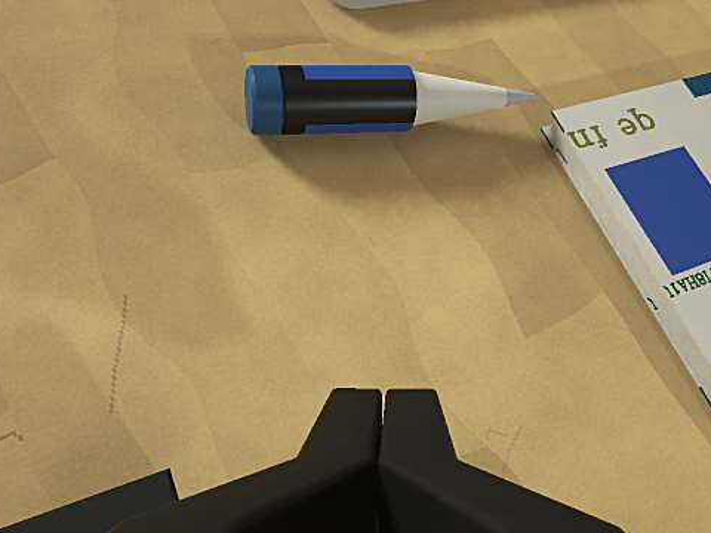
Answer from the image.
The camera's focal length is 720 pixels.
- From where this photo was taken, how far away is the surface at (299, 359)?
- Its depth is about 17.6 centimeters.
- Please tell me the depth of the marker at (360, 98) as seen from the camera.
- 19.6 centimeters or so.
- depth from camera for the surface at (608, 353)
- Maybe 19.4 centimeters.
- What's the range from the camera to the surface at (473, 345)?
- Its depth is about 18.7 centimeters.
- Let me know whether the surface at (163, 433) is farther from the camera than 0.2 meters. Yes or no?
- No
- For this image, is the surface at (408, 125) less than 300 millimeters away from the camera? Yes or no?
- Yes
